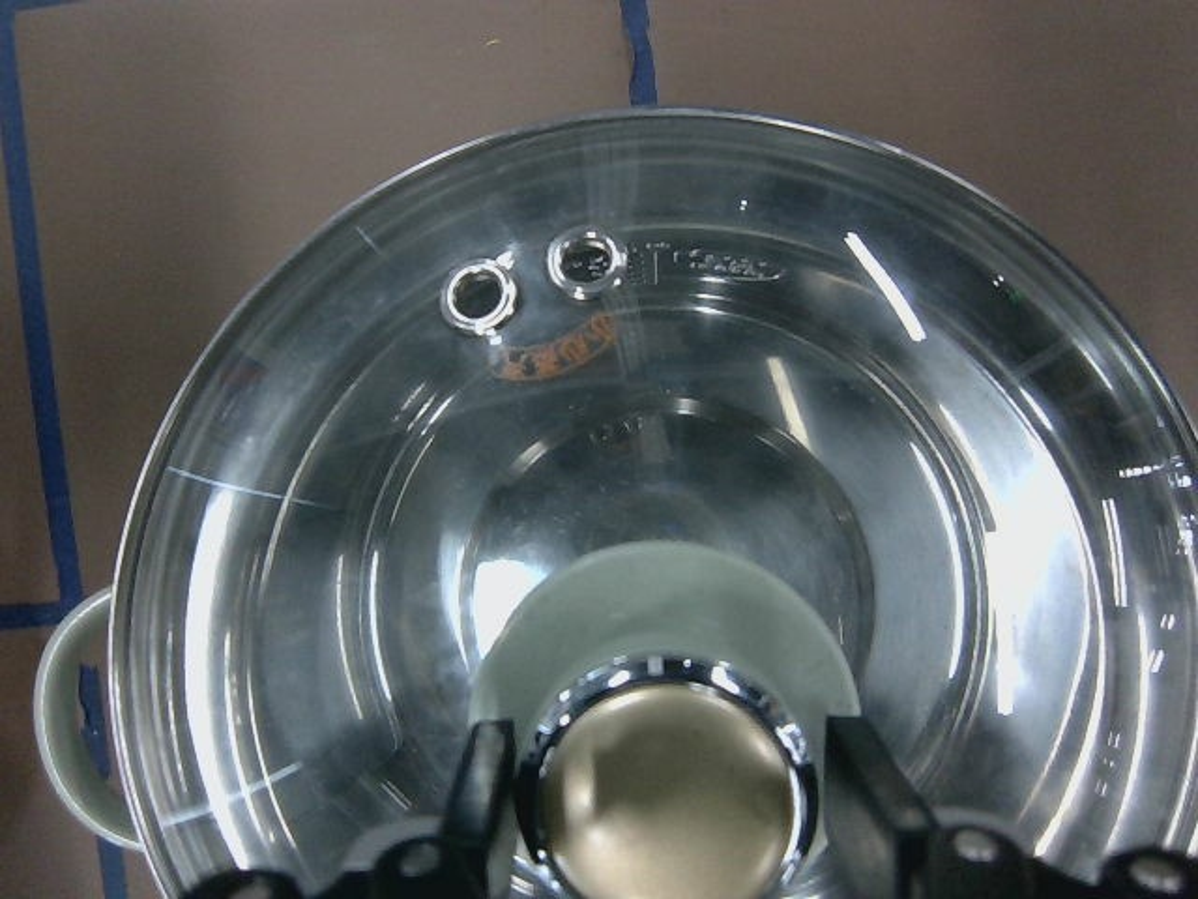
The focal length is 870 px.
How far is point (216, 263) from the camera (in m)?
0.33
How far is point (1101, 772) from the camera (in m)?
0.20
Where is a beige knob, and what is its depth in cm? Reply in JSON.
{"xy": [667, 795], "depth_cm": 13.0}
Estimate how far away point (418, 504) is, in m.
0.24
